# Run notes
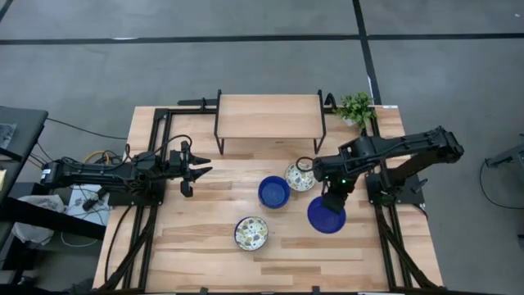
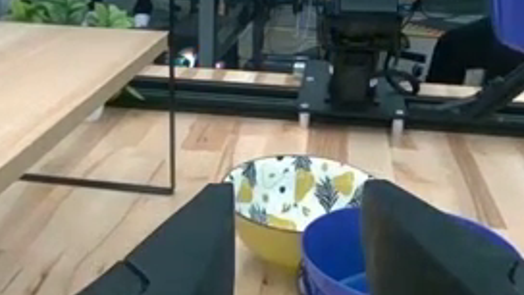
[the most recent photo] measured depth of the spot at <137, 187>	58 centimeters.
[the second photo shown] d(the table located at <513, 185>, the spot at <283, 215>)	25 centimeters.
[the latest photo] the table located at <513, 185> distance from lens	61 centimeters.
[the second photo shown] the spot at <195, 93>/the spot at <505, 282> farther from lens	The spot at <195, 93>.
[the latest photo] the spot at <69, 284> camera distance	44 centimeters.
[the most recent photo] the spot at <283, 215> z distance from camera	51 centimeters.
